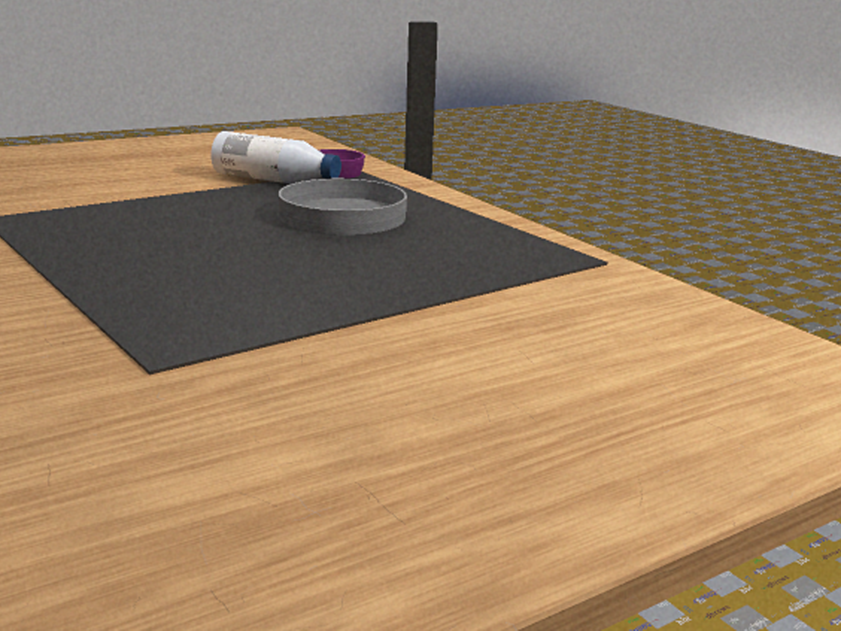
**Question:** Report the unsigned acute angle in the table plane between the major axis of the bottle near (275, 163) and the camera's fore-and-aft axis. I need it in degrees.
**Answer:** 68

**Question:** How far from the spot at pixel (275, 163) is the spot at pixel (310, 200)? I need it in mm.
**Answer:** 91

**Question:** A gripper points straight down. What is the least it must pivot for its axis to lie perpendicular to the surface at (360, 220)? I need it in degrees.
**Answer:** 88

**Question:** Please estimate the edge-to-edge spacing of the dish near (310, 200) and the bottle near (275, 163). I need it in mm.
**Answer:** 39

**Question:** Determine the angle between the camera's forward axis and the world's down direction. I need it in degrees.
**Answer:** 68

